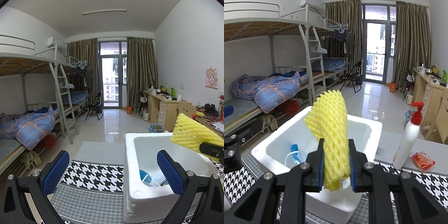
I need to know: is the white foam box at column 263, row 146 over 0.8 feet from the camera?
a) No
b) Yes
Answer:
a
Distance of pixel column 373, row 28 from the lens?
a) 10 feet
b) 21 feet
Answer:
a
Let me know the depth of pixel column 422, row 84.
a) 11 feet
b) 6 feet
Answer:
b
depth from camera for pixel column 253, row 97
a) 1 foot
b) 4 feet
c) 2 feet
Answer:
b
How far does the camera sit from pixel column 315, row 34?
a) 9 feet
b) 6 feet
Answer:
b
